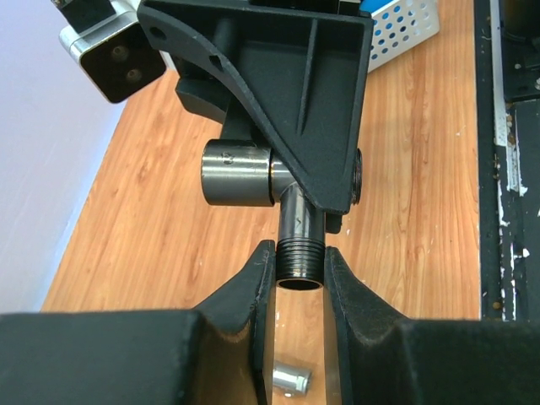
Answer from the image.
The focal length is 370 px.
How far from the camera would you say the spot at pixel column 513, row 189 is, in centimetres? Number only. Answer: 33.5
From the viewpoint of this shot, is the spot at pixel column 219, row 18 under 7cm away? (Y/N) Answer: N
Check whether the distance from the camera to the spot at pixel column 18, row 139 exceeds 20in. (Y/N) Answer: Y
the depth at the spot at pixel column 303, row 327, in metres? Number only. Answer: 0.396
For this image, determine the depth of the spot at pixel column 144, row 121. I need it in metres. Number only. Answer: 0.764
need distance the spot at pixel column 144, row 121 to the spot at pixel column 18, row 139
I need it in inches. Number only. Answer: 8.4
